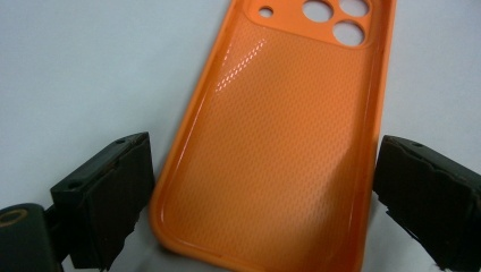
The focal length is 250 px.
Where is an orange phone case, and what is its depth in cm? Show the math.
Position in the image: (261, 201)
Opposite edges: (184, 118), (375, 142)
Size in pixels = √((375 - 184)² + (142 - 118)²) = 193 px
Actual size ≈ 8.0 cm
Depth = focal length · actual size / size in pixels = 250 · 8.0 / 193 = 10.4 cm
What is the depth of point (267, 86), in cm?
11.3
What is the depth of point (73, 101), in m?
0.109
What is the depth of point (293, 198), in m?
0.097
